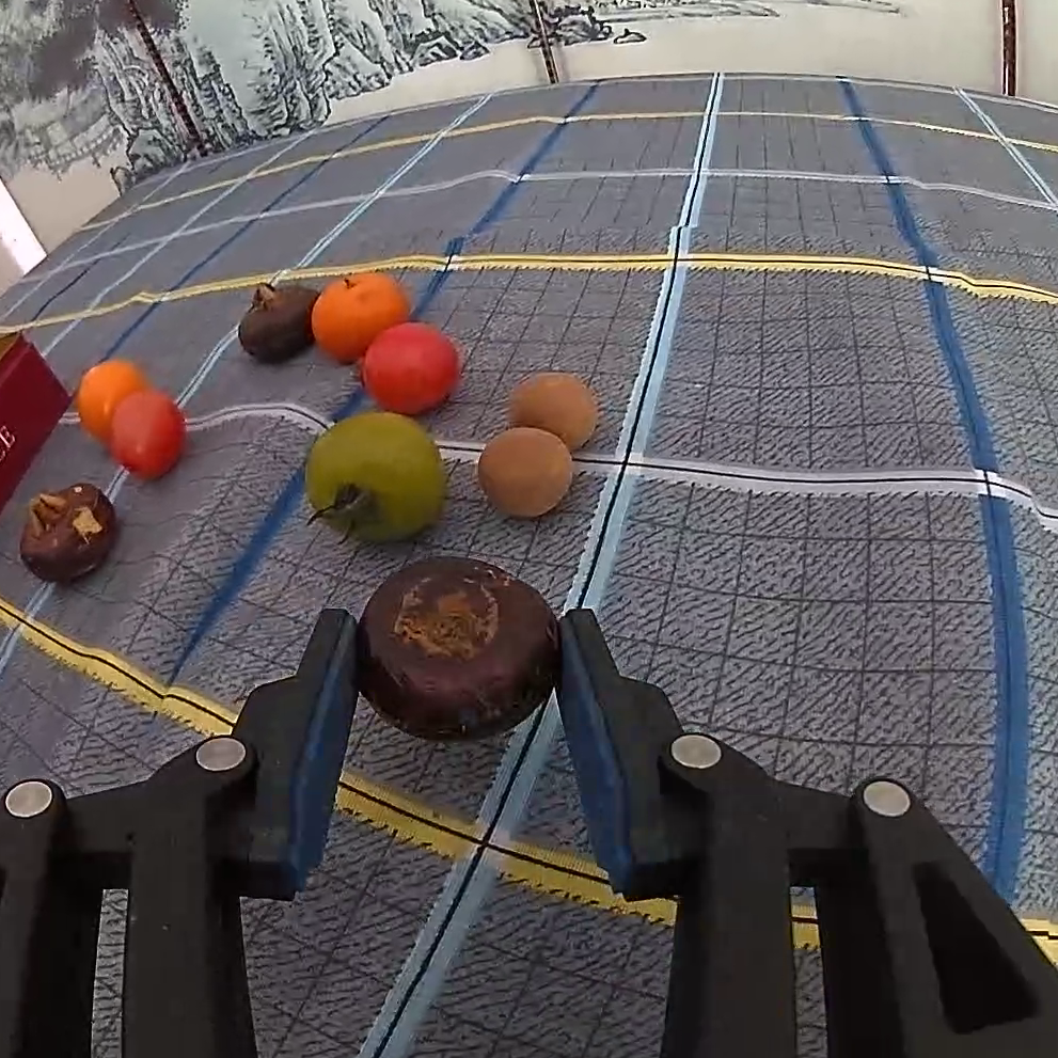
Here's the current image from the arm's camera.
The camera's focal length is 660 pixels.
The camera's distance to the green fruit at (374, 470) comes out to 16.6 cm.
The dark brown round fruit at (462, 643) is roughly 3.5 cm across.
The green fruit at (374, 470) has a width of 3.7 cm.
